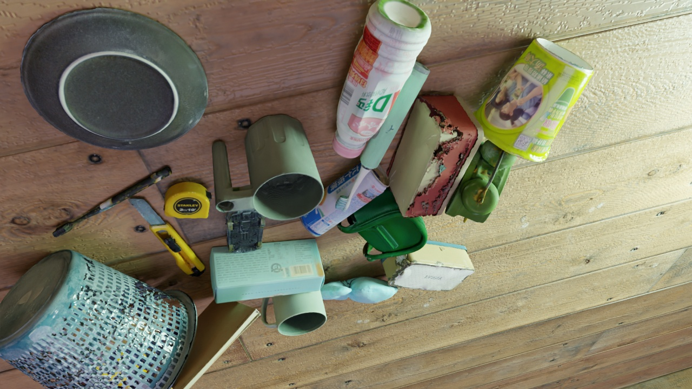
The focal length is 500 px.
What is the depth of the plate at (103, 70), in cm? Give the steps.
Edges: (21, 80), (207, 80)
Real size across the line of sight: about 19.3 cm
Size in pixels = 207 - 21 = 186 px
Depth = focal length * real size / size in pixels = 500 * 19.3 / 186 = 51.9 cm
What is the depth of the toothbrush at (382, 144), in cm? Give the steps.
Edges: (424, 65), (340, 210)
Real size across the line of sight: about 21.3 cm
Size in pixels = sqrt((424 - 340)^2 + (210 - 65)^2) = 168 px
Depth = focal length * real size / size in pixels = 500 * 21.3 / 168 = 63.4 cm
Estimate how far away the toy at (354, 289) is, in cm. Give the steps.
Edges: (322, 286), (396, 292)
Real size across the line of sight: about 14.0 cm
Size in pixels = sqrt((396 - 322)^2 + (292 - 286)^2) = 74 px
Depth = focal length * real size / size in pixels = 500 * 14.0 / 74 = 94.6 cm
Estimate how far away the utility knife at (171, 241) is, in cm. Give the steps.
Edges: (136, 197), (199, 275)
Real size across the line of sight: about 14.7 cm
Size in pixels = sqrt((199 - 136)^2 + (275 - 197)^2) = 100 px
Depth = focal length * real size / size in pixels = 500 * 14.7 / 100 = 73.5 cm
